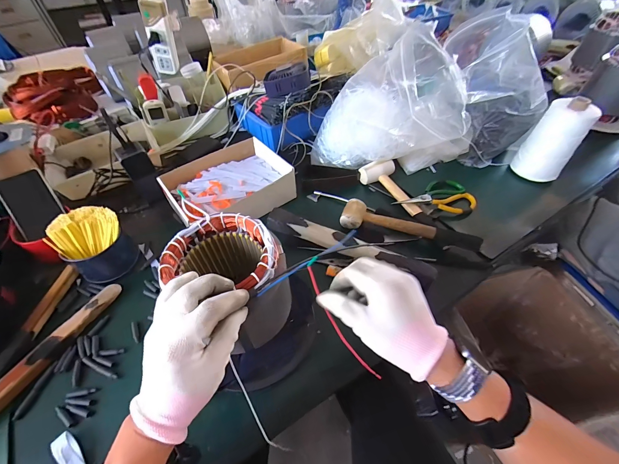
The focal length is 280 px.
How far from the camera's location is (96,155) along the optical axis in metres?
0.774

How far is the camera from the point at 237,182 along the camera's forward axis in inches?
24.59

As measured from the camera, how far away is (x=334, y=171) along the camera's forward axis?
2.276 feet

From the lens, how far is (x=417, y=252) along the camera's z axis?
0.561 metres

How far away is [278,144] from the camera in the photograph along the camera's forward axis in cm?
74.3

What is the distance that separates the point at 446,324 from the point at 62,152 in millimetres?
1165

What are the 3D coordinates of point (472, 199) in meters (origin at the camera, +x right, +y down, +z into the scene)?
(0.359, -0.072, 0.623)

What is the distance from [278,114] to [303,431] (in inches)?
40.93

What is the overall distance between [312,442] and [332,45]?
1313 millimetres

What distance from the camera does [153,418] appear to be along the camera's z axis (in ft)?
0.815

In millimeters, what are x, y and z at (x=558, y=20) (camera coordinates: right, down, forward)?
(1201, -1020, 1361)

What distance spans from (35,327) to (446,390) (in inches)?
23.74

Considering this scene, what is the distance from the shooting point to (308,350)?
1.415 ft

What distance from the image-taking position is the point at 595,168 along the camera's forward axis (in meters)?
0.837

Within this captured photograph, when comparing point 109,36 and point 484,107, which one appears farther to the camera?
point 109,36

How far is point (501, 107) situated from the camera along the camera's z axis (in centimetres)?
67.0

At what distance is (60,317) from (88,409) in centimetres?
17.8

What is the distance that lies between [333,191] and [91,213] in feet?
1.634

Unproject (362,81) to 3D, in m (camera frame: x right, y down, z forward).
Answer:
(0.111, -0.314, 0.588)

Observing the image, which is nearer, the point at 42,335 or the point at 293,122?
the point at 42,335

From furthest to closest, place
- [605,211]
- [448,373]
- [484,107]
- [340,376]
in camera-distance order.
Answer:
[605,211]
[484,107]
[340,376]
[448,373]

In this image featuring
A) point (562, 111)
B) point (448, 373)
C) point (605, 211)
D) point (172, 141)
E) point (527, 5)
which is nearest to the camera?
point (448, 373)
